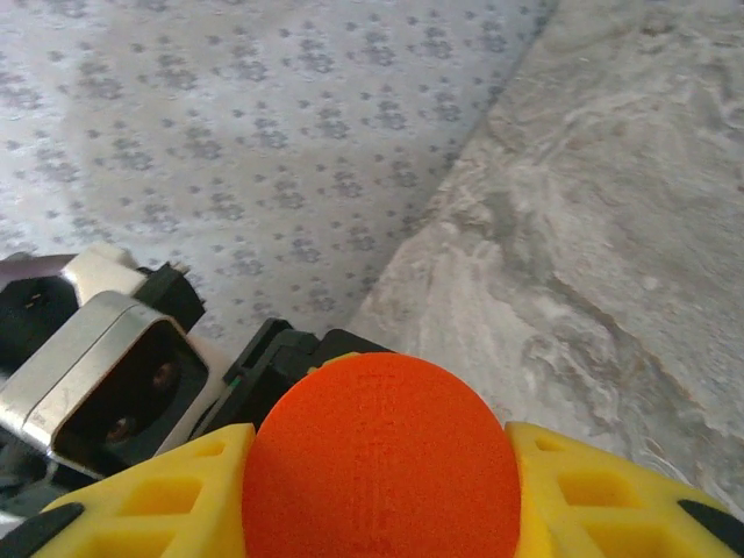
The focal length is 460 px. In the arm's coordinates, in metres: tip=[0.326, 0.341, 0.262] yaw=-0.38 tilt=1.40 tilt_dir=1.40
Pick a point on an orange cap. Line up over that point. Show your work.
Orange cap: at (380, 458)
Going straight down, the gripper lands at: (378, 451)
Error right in the image ≈ 0.011 m
Error up in the image ≈ -0.009 m
Image right, in the arm's axes = (cos(yaw), sin(yaw)) = (cos(-0.38), sin(-0.38)) = (0.929, -0.371)
Image up, in the arm's axes = (-sin(yaw), cos(yaw)) = (0.371, 0.929)
Move = error right × image right + error up × image up = 0.011 × (0.929, -0.371) + (-0.009) × (0.371, 0.929) = (0.007, -0.012) m
Target = tip + move = (0.326, 0.341) + (0.007, -0.012) = (0.333, 0.329) m
Distance to move = √(0.007² + (-0.012)²) = 0.014 m
Lined up before moving (within 0.02 m)? 0.014 < 0.02, so yes
